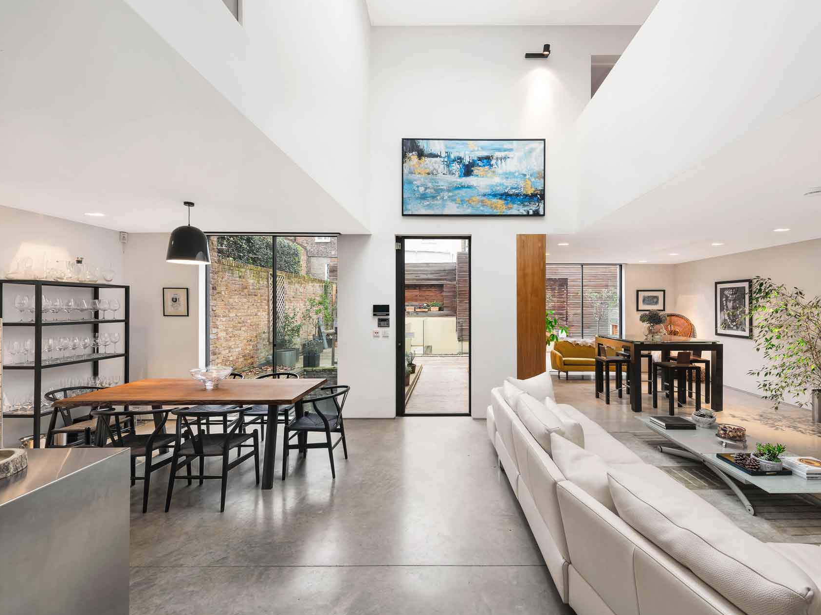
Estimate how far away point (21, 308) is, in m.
3.654
